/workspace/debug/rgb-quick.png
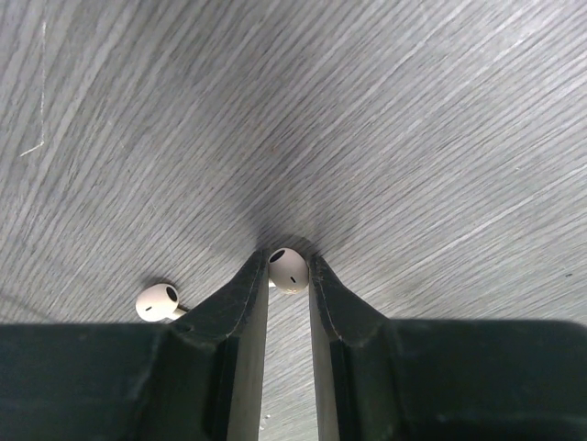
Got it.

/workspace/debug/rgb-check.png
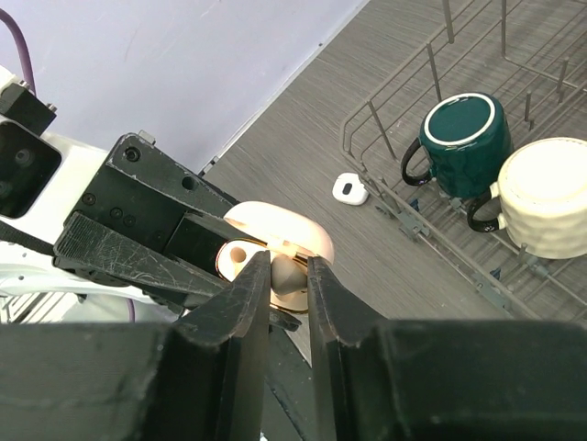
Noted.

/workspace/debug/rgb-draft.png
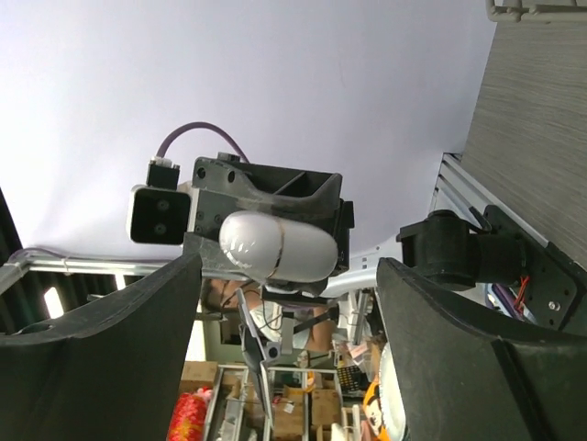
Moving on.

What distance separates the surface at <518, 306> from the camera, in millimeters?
440
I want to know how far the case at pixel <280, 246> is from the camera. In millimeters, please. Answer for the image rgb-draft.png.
133
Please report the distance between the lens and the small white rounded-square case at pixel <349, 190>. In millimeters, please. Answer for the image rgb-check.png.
509
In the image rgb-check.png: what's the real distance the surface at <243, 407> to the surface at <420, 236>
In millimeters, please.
352
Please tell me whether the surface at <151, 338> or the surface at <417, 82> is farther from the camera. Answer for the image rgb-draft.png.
surface at <417, 82>
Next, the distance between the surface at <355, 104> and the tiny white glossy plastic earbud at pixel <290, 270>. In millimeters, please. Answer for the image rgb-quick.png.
67
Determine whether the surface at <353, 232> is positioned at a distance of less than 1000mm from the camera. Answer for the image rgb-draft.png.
yes
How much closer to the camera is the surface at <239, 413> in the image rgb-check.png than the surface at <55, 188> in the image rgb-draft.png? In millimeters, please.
677
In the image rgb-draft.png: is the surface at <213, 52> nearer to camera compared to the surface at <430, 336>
no
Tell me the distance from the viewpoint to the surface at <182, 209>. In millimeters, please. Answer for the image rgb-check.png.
201
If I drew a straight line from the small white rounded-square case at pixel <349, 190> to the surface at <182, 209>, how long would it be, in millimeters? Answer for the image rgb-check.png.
340
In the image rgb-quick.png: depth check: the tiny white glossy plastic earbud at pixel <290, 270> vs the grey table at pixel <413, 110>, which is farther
tiny white glossy plastic earbud
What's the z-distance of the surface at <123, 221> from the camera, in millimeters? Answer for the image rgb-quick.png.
142
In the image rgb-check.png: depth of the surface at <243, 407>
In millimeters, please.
68
